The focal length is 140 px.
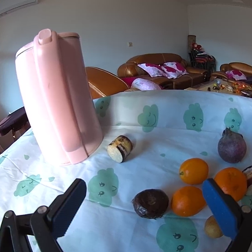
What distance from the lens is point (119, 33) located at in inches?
88.87

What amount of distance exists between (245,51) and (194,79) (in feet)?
7.275

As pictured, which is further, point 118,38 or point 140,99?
point 118,38

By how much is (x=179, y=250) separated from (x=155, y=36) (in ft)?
11.767

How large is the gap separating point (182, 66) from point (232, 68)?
154.1 cm

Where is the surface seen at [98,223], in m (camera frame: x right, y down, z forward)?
(-0.035, 0.109, 0.130)

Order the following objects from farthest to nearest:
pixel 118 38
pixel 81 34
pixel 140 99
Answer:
pixel 118 38
pixel 81 34
pixel 140 99

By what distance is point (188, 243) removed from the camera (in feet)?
0.303

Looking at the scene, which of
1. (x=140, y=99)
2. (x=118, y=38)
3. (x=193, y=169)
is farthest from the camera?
(x=118, y=38)

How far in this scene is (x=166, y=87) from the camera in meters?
2.060

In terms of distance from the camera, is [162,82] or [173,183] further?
[162,82]

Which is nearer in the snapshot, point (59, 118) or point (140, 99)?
point (59, 118)

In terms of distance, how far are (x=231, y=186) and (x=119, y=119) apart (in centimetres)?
25.7

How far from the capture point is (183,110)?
0.894 feet

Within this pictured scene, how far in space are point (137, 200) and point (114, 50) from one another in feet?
8.795

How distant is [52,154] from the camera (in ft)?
0.718

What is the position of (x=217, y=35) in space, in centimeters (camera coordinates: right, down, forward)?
(258.6, -283.9, 286.6)

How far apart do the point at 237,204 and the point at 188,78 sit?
280.1cm

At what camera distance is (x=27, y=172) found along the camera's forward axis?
217 millimetres

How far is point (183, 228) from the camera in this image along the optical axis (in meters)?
0.109

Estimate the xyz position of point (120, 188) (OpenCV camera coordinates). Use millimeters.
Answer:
(-9, 82, 172)

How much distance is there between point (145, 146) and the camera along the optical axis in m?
0.240

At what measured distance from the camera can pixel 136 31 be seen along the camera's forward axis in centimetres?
245.9
